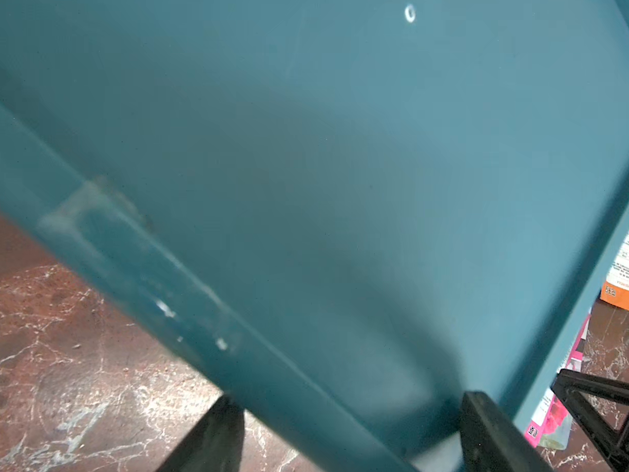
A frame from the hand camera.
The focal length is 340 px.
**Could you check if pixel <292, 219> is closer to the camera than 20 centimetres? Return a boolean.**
True

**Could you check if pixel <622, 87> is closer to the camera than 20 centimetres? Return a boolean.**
True

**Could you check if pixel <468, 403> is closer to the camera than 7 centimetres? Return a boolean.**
False

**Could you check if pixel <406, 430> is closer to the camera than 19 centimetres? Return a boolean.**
True

